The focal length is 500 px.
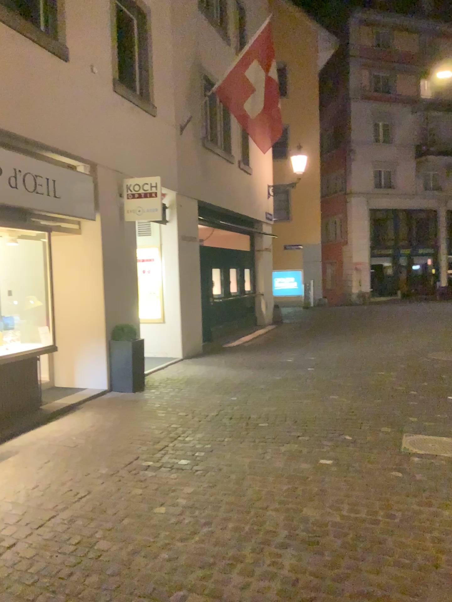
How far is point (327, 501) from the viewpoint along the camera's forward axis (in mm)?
3330

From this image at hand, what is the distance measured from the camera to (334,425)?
16.0ft

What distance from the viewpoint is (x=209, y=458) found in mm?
4238

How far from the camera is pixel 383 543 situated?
2793 mm

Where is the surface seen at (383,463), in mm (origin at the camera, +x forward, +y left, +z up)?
(3904, -1239, -1320)

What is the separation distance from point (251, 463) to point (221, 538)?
3.76ft

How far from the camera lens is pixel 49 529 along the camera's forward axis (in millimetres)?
3209

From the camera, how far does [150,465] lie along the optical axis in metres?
4.16

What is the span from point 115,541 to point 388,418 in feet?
9.92

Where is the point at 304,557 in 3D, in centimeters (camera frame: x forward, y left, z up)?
(271, -43, -143)

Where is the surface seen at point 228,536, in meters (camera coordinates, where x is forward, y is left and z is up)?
(2.97, -0.02, -1.44)

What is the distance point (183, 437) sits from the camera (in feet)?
15.8

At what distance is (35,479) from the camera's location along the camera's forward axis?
13.0 feet

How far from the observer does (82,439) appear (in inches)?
190
